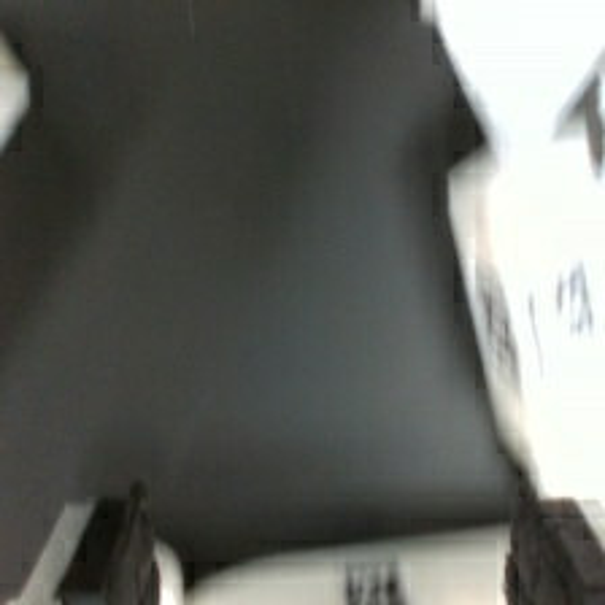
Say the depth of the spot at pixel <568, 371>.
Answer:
About 0.132 m.
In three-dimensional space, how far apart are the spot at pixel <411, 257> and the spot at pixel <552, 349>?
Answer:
About 0.047 m.
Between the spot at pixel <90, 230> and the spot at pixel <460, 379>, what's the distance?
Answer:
About 0.136 m.
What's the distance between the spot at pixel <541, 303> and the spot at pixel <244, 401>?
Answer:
About 0.100 m.
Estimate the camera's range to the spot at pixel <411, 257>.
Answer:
About 0.155 m.
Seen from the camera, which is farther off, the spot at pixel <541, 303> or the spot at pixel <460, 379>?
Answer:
The spot at pixel <460, 379>.
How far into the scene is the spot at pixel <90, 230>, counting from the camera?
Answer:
About 0.145 m.
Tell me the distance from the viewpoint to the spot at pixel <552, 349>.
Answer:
About 0.131 m.
